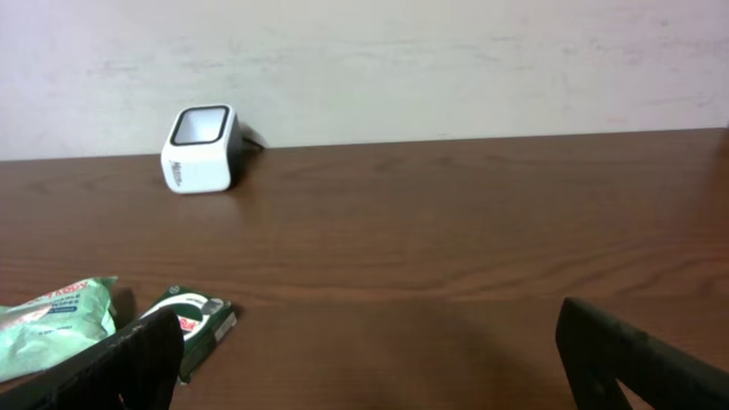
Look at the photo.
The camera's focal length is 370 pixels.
Is a small rightward camera yaw a good way to centre the pale green packet located at (59, 324)?
[A] no
[B] yes

[A]

If one sentence says the dark green Zam-Buk ointment box located at (206, 314) is not left of centre and another says the dark green Zam-Buk ointment box located at (206, 314) is not right of centre, which sentence is wrong, the first or the second?
[A] the first
[B] the second

[A]

To hold on to the dark green Zam-Buk ointment box located at (206, 314) for as long as possible while panning, which way should the camera go, right or left?
[A] right
[B] left

[B]

